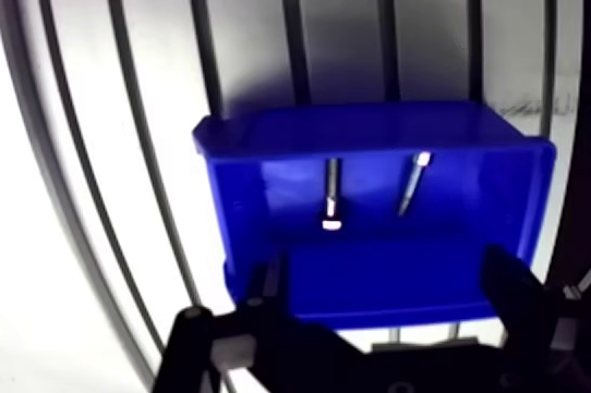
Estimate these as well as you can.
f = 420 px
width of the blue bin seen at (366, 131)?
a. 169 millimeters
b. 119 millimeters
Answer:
b. 119 millimeters
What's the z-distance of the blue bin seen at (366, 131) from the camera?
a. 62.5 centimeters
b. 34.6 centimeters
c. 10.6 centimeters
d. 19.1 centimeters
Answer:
d. 19.1 centimeters
